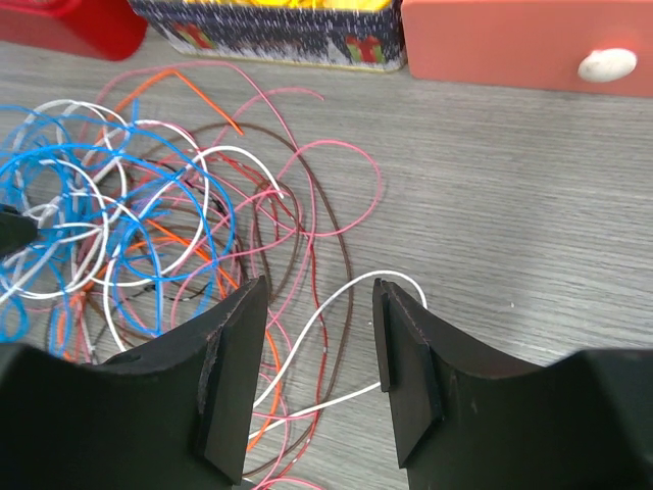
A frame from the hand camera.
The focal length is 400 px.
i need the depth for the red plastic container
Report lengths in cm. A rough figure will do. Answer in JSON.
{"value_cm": 27}
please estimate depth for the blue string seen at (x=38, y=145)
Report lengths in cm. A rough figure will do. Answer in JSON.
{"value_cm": 30}
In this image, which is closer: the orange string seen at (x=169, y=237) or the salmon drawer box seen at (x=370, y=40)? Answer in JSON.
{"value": "salmon drawer box"}
